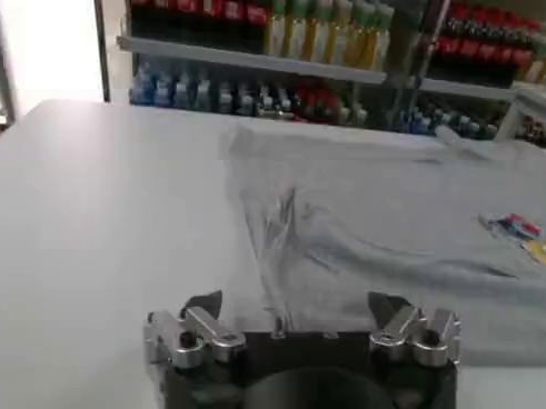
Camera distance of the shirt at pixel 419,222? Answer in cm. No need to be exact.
It's 37 cm away.
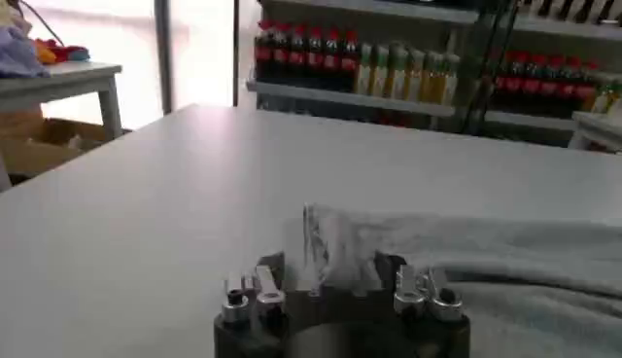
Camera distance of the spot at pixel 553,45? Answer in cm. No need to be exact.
It's 152 cm away.
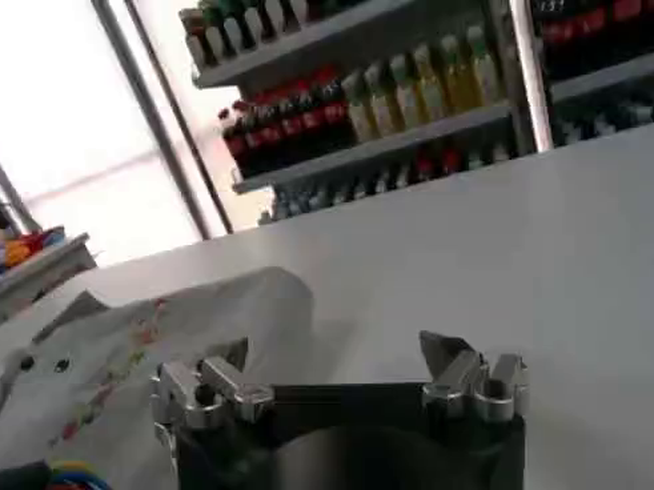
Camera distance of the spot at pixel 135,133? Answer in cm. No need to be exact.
It's 230 cm away.
